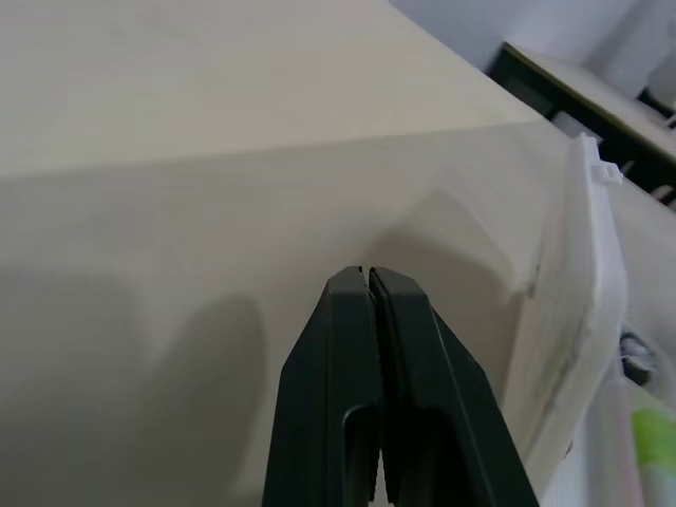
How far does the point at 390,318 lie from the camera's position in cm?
7.2

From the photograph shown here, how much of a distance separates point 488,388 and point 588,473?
5.67 inches

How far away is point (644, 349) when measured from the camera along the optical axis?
0.810ft

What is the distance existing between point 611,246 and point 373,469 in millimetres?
77

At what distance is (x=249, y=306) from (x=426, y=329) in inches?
3.43

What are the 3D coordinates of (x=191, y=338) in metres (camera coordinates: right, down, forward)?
(-0.044, 0.026, 0.127)

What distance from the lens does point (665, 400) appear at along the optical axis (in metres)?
0.224

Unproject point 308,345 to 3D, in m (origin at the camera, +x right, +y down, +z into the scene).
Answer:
(-0.004, 0.015, 0.069)

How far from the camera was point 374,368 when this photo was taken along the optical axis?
0.063 meters

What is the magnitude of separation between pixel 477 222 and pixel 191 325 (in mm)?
201

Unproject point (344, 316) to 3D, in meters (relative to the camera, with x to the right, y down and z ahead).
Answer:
(0.002, 0.011, 0.072)

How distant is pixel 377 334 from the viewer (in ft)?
0.240

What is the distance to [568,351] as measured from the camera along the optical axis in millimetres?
82

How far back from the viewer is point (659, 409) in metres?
0.208

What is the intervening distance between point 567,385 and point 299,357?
0.180 ft

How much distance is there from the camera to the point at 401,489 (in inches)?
2.60

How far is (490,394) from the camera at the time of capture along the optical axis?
2.46 inches
